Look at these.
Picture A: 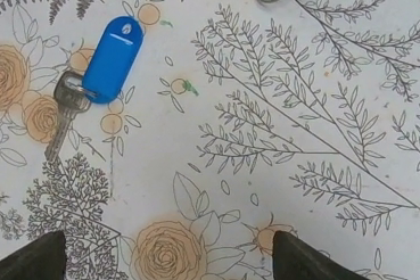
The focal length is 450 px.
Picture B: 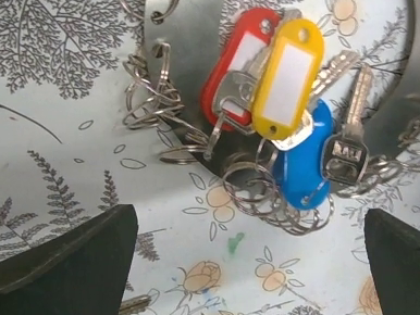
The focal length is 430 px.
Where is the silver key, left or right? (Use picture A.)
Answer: left
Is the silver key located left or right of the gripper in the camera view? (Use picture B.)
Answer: right
